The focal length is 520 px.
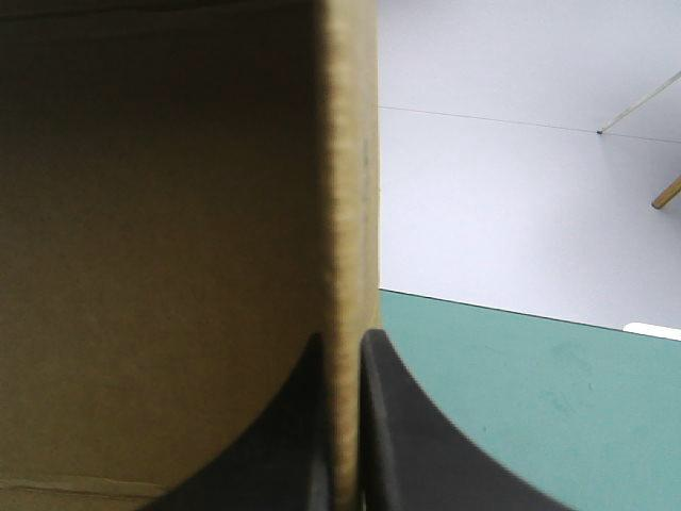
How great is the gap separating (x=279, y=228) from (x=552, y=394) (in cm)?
43.4

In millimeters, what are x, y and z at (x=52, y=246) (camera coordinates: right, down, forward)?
(-100, 5, 184)

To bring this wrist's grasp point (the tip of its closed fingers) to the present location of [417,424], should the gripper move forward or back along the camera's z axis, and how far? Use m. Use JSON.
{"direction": "back", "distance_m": 0.041}

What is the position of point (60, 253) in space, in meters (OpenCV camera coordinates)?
(-0.097, 0.008, 0.184)

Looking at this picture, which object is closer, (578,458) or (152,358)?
(152,358)

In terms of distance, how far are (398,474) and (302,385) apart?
30 mm

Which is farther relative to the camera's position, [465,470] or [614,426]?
[614,426]

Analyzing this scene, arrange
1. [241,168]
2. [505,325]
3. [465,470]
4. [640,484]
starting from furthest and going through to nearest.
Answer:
[505,325] > [640,484] > [241,168] > [465,470]

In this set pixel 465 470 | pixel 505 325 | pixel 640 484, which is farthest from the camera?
pixel 505 325

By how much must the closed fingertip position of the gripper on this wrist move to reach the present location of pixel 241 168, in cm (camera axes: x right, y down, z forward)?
(-3.4, -5.3, 5.1)

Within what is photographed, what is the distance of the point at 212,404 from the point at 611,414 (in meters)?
0.446

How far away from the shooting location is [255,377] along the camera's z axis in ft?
0.610

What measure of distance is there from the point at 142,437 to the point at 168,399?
19 mm

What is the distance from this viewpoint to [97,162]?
0.178 m

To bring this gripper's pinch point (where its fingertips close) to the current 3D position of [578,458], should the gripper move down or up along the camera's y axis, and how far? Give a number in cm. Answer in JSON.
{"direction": "down", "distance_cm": 16.9}

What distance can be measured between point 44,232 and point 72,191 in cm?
1.9

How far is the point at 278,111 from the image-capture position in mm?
169

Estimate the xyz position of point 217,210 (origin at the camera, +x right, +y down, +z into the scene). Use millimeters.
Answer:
(-41, -7, 176)

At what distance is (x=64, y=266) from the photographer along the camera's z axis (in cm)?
18.5

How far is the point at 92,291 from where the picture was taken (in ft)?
0.608

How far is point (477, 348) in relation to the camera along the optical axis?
1.772 ft

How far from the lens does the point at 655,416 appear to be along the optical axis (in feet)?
1.643

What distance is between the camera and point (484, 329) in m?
0.557

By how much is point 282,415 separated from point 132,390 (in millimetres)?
129

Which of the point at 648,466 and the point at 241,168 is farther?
the point at 648,466

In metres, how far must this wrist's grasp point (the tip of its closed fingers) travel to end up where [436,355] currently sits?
0.432

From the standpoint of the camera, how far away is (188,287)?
0.182m
